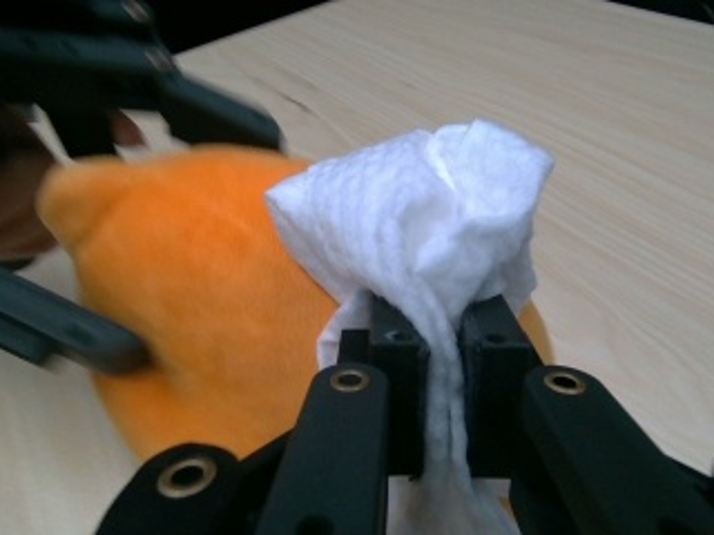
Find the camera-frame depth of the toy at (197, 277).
About 12.5 centimeters.
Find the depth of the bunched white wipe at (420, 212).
About 8.8 centimeters.
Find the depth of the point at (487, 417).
About 7.6 centimeters.
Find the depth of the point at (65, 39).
About 15.1 centimeters.
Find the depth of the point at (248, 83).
About 43.0 centimeters.
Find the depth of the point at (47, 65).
About 14.5 centimeters.
